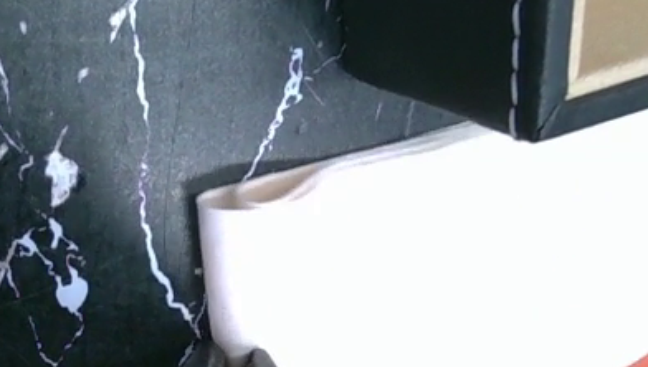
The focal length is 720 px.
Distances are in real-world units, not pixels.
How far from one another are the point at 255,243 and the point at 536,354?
94 mm

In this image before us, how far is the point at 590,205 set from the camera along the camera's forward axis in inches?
7.13

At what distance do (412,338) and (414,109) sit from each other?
53 mm

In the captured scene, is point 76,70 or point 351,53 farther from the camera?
point 351,53

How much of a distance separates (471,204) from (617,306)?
0.217ft

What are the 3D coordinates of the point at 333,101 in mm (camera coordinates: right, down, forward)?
(1, -15, 141)

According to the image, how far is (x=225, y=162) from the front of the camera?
0.436ft

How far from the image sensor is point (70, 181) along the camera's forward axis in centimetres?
11.9

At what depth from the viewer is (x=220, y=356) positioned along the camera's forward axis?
13.6 centimetres

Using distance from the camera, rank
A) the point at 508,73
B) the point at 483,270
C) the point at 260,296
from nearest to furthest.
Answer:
the point at 508,73 → the point at 260,296 → the point at 483,270

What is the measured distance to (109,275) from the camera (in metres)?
0.13

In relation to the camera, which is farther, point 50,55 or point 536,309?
point 536,309

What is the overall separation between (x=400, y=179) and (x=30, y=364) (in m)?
0.08

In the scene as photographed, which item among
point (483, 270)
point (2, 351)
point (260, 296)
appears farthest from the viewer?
point (483, 270)

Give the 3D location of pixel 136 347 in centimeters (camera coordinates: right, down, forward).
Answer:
(-3.7, 3.2, 13.5)

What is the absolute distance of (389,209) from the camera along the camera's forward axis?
0.15m

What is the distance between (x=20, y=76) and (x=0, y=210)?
0.02m

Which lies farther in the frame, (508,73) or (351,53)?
(351,53)

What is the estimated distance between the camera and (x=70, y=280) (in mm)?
124

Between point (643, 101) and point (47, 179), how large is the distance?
93mm

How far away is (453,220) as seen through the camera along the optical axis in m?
0.16

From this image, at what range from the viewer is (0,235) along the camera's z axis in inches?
4.54

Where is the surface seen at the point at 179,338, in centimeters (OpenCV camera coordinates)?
(-2.9, 3.1, 14.0)
